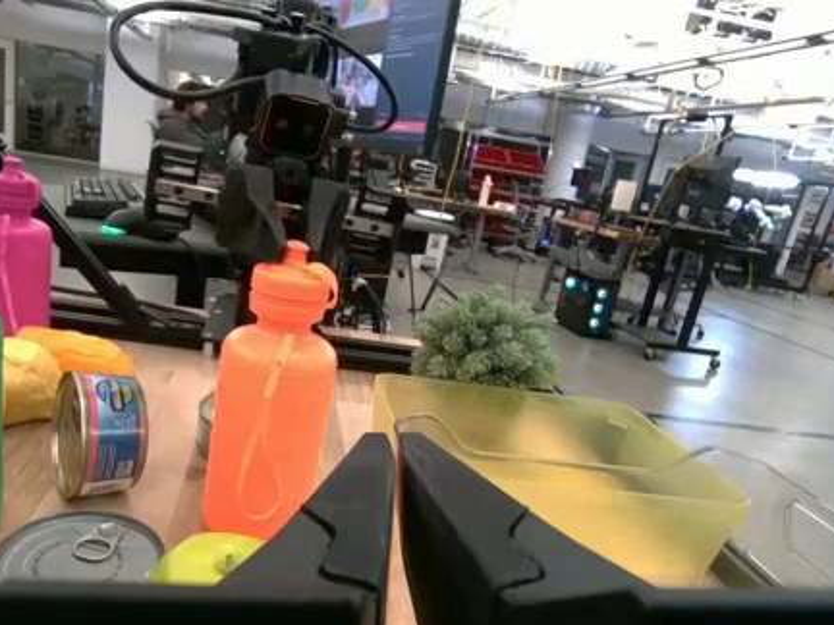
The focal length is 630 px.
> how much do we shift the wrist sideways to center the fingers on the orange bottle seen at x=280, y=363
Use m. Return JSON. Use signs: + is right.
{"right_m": -0.043}
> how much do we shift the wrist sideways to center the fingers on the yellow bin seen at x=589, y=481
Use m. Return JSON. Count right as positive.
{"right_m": 0.162}
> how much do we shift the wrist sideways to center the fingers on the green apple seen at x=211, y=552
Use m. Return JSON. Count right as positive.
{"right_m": -0.070}
